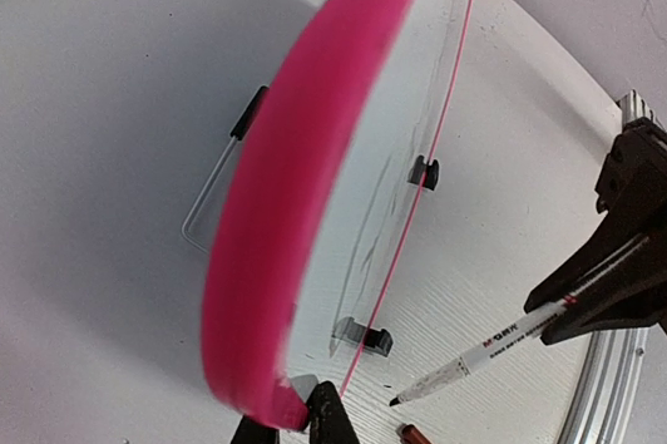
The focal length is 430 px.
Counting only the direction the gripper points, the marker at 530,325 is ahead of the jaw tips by 0.04m.
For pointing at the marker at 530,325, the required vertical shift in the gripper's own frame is down.
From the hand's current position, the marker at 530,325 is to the right.
